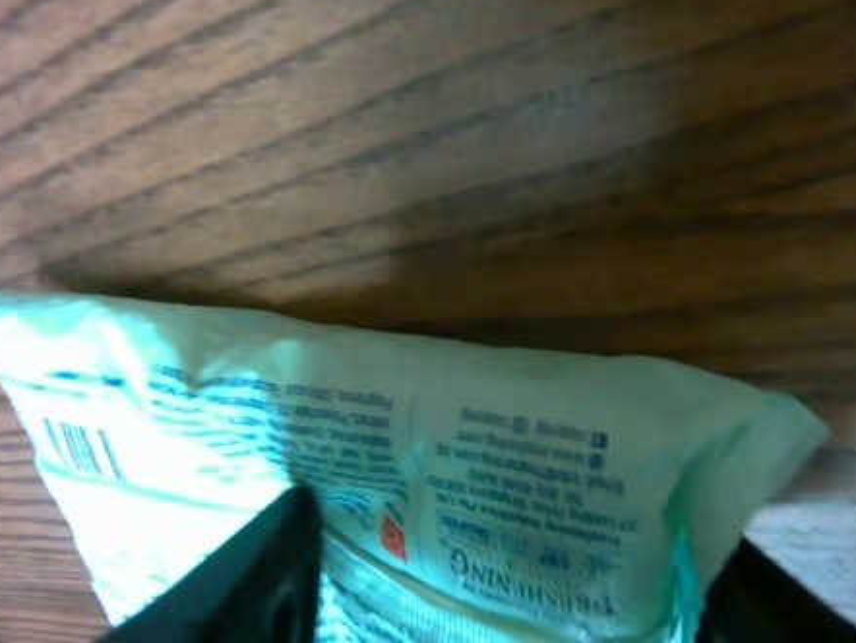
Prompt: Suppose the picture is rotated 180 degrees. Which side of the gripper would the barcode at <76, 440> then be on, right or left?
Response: Right.

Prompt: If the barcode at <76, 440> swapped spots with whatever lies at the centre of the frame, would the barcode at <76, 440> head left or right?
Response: Right.

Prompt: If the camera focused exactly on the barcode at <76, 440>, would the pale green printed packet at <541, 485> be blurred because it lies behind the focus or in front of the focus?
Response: In front of the focus.

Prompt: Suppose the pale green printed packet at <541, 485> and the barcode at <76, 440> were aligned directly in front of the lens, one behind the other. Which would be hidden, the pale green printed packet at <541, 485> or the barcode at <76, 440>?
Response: The barcode.

